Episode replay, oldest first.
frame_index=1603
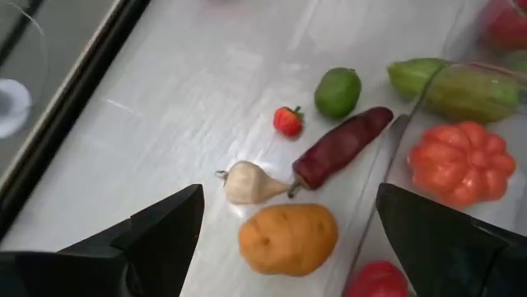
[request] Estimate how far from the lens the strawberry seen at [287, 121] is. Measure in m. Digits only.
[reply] 0.276
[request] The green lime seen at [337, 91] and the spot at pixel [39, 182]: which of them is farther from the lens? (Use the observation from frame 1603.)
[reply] spot at pixel [39, 182]
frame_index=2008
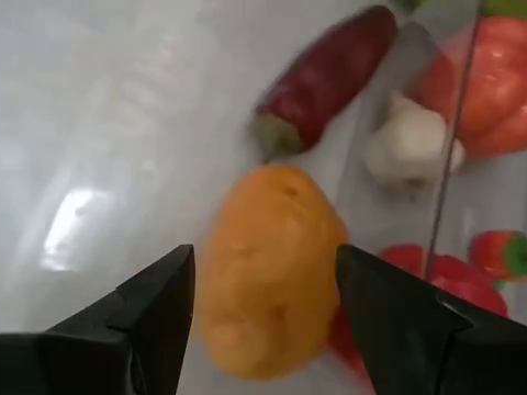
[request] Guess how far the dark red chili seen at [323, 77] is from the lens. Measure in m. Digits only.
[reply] 0.181
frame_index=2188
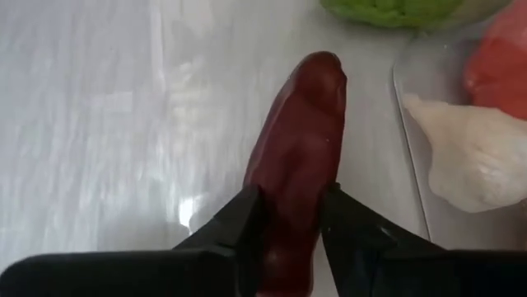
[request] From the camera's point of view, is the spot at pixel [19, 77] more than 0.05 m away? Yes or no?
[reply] yes
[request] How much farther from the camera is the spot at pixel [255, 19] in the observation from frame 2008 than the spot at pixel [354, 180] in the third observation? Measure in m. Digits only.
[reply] 0.076
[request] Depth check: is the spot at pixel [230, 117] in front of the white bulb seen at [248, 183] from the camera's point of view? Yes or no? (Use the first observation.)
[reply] no
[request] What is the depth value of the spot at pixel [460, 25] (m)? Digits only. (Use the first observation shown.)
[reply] 0.309
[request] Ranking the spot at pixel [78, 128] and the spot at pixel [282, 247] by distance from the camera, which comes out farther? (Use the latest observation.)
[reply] spot at pixel [78, 128]
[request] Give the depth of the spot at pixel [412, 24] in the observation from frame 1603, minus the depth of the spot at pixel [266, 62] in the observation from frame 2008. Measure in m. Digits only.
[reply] 0.103
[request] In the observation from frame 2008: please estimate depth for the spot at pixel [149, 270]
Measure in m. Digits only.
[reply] 0.084
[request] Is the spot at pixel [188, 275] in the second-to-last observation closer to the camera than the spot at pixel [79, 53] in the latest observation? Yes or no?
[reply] yes
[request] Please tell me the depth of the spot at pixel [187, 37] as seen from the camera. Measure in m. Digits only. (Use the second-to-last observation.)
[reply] 0.196
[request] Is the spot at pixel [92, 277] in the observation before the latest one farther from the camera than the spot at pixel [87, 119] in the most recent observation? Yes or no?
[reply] yes
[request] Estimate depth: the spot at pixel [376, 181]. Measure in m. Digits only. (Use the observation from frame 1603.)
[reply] 0.284
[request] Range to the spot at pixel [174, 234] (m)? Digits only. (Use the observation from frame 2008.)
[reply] 0.175
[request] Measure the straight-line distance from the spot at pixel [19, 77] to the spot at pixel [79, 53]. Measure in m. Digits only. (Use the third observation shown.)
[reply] 0.030
